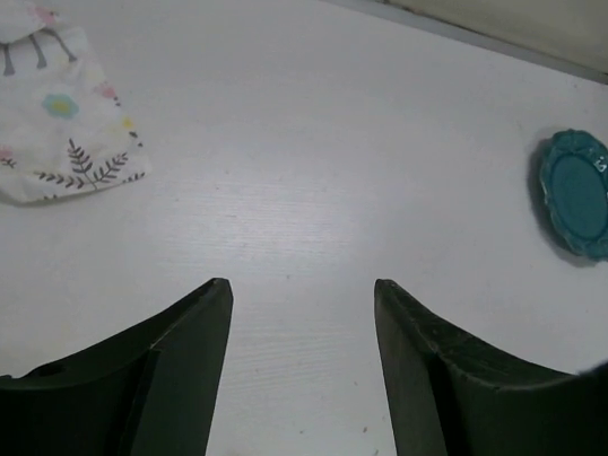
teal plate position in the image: column 584, row 195
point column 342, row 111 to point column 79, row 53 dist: 0.269m
